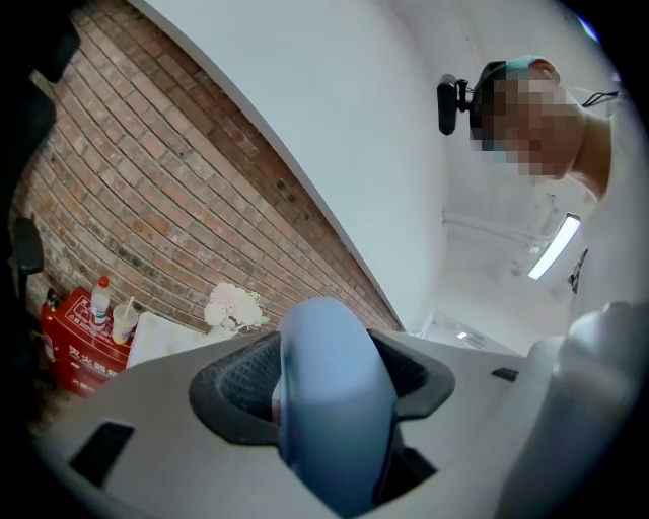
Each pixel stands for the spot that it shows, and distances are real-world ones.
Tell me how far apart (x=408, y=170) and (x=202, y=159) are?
118.2cm

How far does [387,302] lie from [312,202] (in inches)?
50.16

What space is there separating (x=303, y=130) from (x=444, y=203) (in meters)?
2.076

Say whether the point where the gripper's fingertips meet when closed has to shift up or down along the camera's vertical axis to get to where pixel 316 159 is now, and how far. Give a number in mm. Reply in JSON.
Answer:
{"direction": "up", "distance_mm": 434}

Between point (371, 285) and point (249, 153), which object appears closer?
point (249, 153)

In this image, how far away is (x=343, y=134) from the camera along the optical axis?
0.546 m

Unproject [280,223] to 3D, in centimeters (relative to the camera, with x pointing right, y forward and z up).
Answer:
(-21.2, 70.1, 16.7)

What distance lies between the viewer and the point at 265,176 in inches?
22.97

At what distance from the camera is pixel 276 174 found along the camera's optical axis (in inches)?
23.91

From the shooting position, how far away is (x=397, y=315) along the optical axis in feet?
5.852

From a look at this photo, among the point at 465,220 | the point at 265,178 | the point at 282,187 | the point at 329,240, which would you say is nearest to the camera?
the point at 265,178

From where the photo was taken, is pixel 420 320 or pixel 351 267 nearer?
pixel 351 267

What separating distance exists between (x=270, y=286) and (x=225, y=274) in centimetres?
23.7

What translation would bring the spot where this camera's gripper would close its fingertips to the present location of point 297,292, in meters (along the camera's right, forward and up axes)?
(-0.174, 0.797, -0.152)

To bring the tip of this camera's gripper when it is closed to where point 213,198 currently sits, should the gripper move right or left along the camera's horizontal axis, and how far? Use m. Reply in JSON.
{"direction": "left", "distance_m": 0.438}

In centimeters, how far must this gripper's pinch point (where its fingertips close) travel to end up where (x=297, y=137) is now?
60.1

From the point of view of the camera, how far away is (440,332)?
316.4 centimetres

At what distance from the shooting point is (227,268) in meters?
0.613

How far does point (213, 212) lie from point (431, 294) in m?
3.494

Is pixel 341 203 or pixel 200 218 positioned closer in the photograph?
pixel 200 218

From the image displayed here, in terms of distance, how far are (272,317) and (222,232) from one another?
0.555 metres

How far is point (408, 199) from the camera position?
102.3 centimetres

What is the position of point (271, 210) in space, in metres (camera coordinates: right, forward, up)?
(-0.242, 0.651, 0.218)

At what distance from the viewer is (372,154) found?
2.224 feet

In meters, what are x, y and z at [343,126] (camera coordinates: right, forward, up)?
(0.078, 0.530, 0.565)

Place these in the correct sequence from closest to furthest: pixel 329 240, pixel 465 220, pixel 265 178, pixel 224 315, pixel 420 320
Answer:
1. pixel 224 315
2. pixel 265 178
3. pixel 329 240
4. pixel 465 220
5. pixel 420 320

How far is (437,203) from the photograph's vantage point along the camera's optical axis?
4.873 ft
